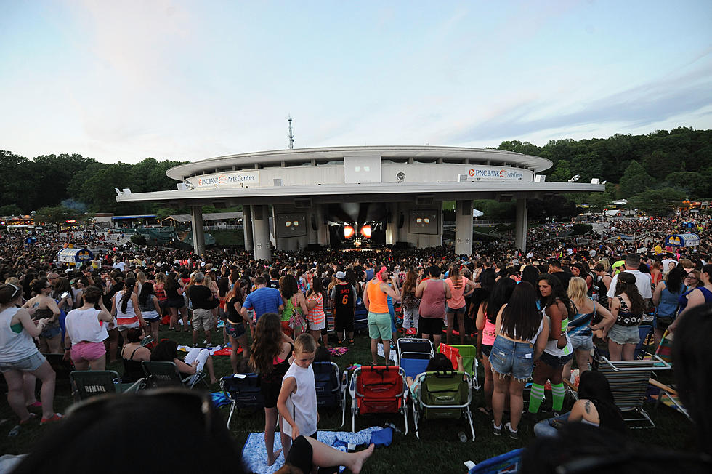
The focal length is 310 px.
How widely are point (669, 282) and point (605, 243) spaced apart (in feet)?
59.5

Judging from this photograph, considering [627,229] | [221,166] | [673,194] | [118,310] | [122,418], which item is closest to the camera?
[122,418]

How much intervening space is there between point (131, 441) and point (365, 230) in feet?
105

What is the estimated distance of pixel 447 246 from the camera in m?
26.7

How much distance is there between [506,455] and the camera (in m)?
2.47

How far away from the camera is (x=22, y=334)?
13.6ft

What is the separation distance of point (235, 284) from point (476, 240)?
3184 centimetres

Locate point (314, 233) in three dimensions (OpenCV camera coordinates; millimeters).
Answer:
(-3977, -317, 30156)

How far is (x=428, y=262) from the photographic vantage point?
13.6 metres

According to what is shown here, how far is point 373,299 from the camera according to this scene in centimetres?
567

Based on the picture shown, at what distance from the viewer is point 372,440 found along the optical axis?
13.3ft

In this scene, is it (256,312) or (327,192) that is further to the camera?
(327,192)

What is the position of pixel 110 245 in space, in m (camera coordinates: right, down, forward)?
(-23.39, 0.79, 29.61)

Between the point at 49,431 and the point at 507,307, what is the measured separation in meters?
4.07

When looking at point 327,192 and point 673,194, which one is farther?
point 673,194

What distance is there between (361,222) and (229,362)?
26466 mm

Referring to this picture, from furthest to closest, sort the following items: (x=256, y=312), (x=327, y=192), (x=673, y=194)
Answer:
(x=673, y=194) > (x=327, y=192) > (x=256, y=312)

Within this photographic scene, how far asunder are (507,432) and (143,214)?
68088mm

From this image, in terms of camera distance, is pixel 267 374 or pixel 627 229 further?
pixel 627 229

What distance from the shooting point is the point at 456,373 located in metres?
4.03

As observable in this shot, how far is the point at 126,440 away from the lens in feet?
2.10

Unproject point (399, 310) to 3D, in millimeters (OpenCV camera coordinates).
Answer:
(1231, 2066, 8719)

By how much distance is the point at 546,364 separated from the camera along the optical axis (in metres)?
4.25
